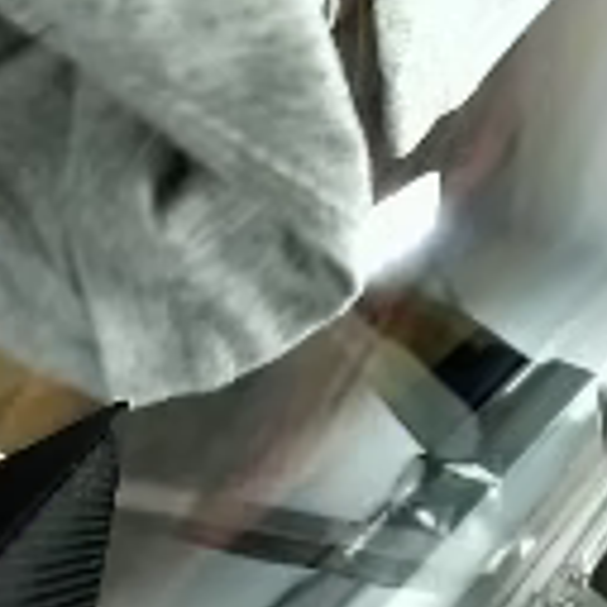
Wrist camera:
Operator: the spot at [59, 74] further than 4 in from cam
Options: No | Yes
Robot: Yes
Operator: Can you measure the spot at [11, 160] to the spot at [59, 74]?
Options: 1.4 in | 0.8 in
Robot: 0.8 in
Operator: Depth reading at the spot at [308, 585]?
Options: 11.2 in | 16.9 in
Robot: 16.9 in
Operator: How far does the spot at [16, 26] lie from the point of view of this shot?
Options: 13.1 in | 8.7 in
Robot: 8.7 in
